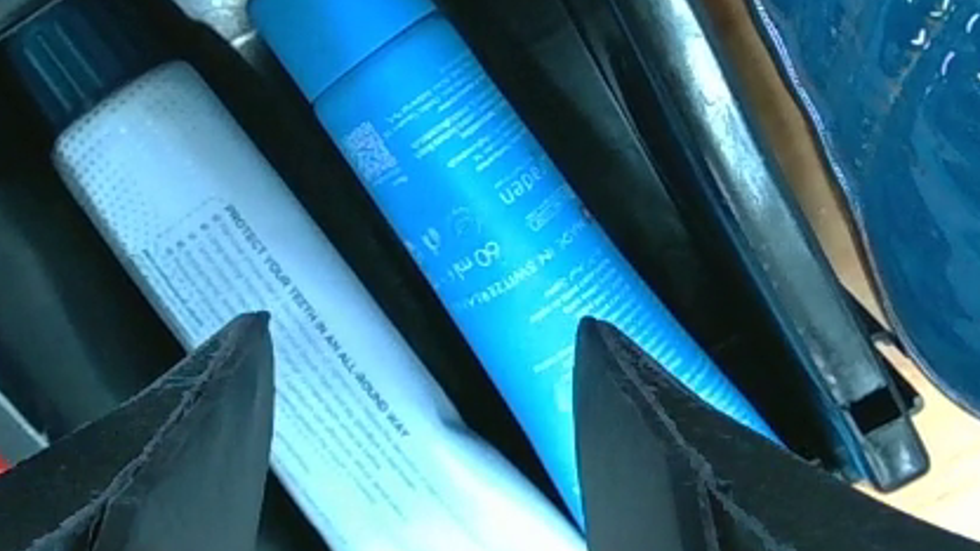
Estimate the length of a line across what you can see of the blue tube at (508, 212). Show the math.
Real size ≈ 3.1 cm
Endpoints: (426, 278), (559, 173)
Size in pixels = √((559 - 426)² + (278 - 173)²) = 169 px
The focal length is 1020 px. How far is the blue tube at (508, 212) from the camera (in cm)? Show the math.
Depth = focal length × real size / size in pixels = 1020 × 3.1 / 169 = 18.7 cm
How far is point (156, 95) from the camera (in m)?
0.181
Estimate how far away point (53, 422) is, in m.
0.155
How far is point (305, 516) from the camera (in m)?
0.210
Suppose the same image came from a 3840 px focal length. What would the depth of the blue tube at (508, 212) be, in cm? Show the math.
Depth = focal length × real size / size in pixels = 3840 × 3.1 / 169 = 70.4 cm
